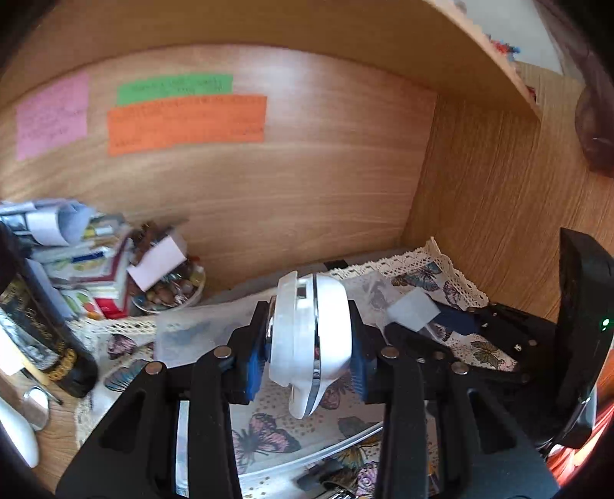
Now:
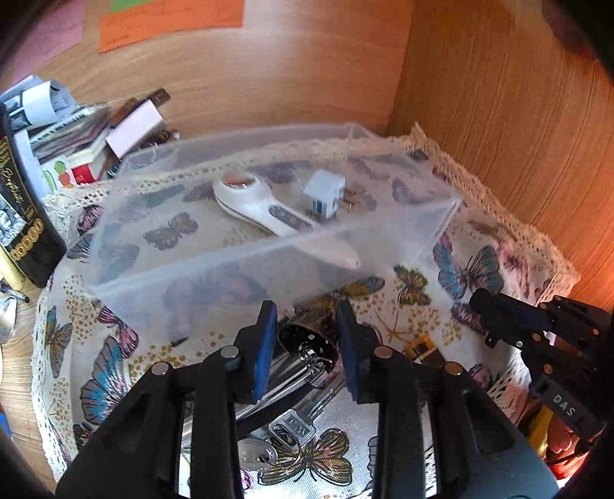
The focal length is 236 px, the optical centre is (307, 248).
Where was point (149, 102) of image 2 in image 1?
[170, 238]
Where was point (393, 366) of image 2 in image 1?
on the gripper
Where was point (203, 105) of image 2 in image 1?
[224, 227]
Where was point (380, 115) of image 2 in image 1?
[396, 222]
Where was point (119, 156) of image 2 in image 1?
[144, 289]
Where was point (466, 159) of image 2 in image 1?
[476, 275]
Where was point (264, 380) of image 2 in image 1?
on the gripper
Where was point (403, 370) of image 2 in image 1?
on the gripper
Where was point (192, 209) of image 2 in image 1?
hidden
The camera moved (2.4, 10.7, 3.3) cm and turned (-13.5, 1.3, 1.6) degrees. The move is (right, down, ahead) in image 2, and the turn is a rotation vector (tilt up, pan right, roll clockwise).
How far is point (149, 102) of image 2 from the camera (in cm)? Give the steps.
Match in image 1: (170, 238)
Lens distortion: too large to triangulate
Estimated depth ≈ 18.6 cm
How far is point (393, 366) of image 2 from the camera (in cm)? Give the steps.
Match in image 1: it moves with the camera, so can't triangulate
Estimated depth ≈ 7.0 cm
